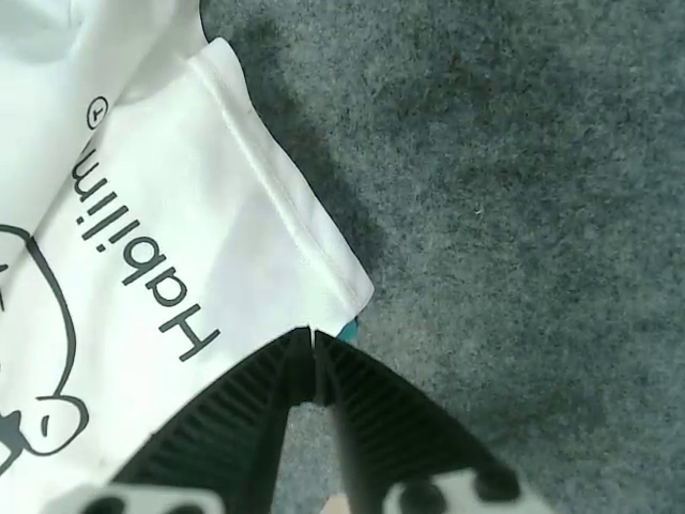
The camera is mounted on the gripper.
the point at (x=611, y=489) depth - 10 inches
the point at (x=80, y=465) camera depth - 8 inches
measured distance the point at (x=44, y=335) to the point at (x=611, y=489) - 11 inches
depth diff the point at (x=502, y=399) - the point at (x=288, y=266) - 2 inches
